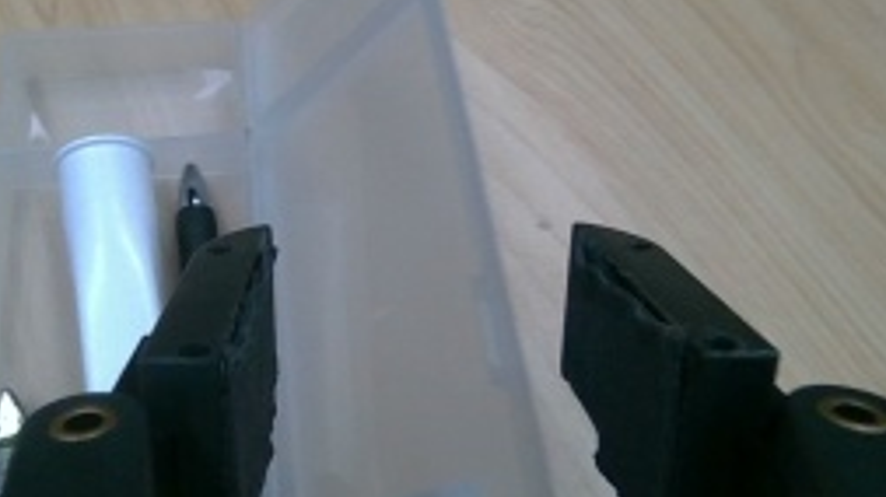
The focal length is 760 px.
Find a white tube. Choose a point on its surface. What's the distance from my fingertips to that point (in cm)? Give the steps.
Where the fingertips would meet: pixel (419, 275), depth ≈ 11.2 cm
White tube: pixel (106, 169), depth ≈ 19.6 cm
Ahead = object depth - fingertip depth = 19.6 - 11.2 = 8.4 cm
Right of the fingertips ≈ -7.4 cm
Down from the fingertips ≈ -2.2 cm
Total distance = √(ahead² + right² + down²) = √(8.4² + (-7.4)² + (-2.2)²) = 11.4 cm
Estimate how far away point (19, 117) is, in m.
0.23
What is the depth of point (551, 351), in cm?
20.5
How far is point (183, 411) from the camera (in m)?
0.07
